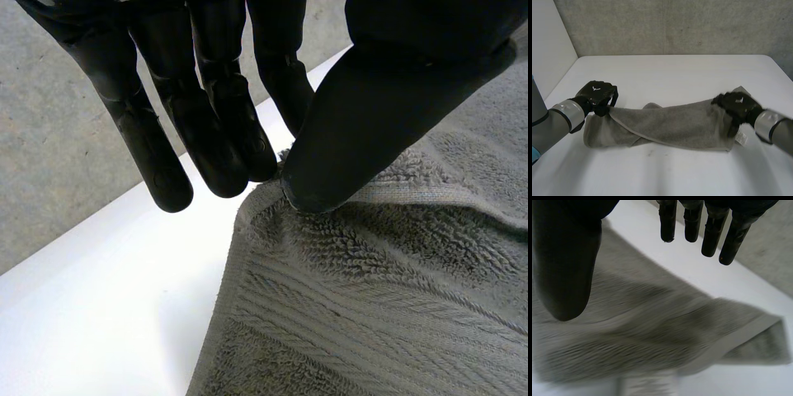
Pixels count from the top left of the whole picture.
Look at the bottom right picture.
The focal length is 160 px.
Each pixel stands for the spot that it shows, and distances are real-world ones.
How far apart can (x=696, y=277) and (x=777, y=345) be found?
0.675ft

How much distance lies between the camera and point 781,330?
34.1 cm

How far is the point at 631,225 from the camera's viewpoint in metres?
0.471

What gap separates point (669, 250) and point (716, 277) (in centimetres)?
14.5

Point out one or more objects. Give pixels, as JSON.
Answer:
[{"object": "towel", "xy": [654, 335]}]

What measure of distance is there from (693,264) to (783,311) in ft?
0.894

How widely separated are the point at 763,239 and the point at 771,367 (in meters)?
0.486

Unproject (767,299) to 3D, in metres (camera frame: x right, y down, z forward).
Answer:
(0.299, 0.008, 0.450)

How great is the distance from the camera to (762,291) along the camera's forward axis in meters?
0.491

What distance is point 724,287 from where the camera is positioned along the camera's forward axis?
0.396 m

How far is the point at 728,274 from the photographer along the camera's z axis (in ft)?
1.583

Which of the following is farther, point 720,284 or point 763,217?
point 763,217

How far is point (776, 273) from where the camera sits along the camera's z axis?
564 mm

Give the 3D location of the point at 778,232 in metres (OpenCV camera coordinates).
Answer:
(0.392, -0.214, 0.531)

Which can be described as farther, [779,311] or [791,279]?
[791,279]

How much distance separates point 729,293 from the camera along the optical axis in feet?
1.239

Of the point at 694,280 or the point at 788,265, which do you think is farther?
the point at 788,265

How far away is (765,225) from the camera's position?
0.548 meters
